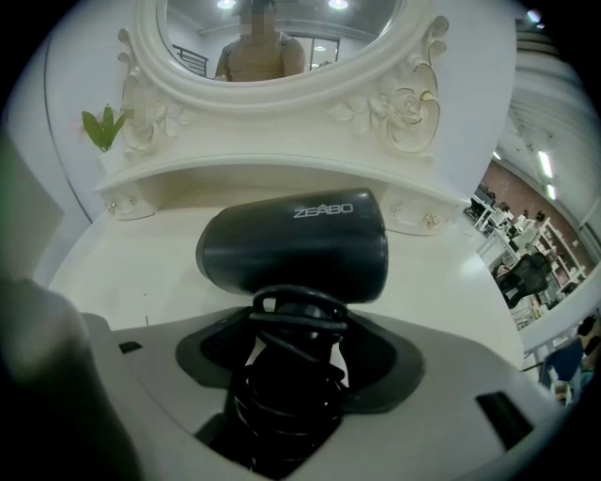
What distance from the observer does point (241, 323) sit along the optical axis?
0.08 metres

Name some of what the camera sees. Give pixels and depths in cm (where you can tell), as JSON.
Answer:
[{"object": "hair dryer", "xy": [292, 246], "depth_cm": 8.0}, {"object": "raised shelf", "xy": [281, 174]}, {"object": "black cord", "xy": [286, 325]}]

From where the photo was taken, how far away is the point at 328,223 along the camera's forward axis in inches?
3.09

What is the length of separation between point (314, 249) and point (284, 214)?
0.03 meters

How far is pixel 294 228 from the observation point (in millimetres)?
82

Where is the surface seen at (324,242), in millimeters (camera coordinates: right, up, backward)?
(13, -2, -76)

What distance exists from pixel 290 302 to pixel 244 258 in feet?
0.14

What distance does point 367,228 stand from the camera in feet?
0.24

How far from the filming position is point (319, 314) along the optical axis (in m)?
0.08

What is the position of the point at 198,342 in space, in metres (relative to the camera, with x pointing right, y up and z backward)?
(-0.049, -0.049, -0.050)

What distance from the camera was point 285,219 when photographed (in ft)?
0.28

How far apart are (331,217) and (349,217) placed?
0.033 feet

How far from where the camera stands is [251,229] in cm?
9.1

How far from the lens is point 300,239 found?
80 mm

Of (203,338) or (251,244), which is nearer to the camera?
(203,338)

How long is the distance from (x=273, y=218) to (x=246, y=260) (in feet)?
0.11
